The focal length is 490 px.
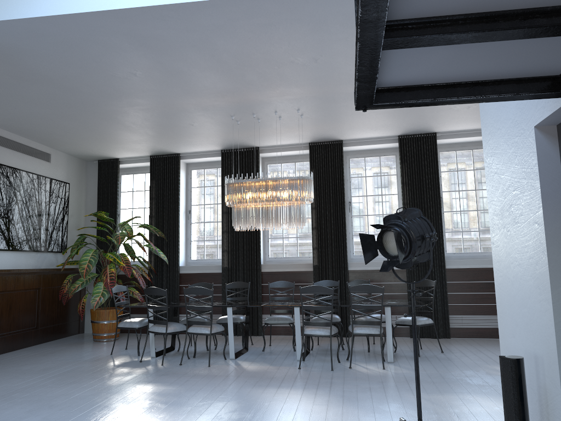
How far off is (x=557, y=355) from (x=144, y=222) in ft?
27.0

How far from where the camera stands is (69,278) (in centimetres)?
815

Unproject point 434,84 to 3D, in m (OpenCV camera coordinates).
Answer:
(0.68, -0.47, 2.15)

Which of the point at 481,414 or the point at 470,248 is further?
the point at 470,248

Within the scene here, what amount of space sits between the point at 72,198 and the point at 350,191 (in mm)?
5180

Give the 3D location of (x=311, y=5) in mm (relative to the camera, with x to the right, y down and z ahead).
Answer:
(255, -1527, 4004)

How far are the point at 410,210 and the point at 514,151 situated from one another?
2.42 ft

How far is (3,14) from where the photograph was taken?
414cm

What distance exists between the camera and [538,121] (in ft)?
8.29

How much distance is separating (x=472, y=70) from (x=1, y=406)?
472cm

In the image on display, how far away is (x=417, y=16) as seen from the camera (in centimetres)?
155

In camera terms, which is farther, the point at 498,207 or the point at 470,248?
the point at 470,248

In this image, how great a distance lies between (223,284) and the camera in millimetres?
8572

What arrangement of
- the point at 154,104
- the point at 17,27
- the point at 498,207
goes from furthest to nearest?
the point at 154,104 > the point at 17,27 > the point at 498,207

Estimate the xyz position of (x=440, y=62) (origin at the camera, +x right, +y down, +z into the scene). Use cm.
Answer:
(63, -51, 192)

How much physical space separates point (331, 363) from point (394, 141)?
415 centimetres

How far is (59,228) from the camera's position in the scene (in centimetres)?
860

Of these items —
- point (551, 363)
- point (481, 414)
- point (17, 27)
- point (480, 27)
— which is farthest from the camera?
point (17, 27)

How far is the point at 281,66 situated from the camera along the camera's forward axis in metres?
5.21

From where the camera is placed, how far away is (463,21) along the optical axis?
157 centimetres

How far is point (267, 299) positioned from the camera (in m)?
8.42

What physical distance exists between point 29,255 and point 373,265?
5601mm
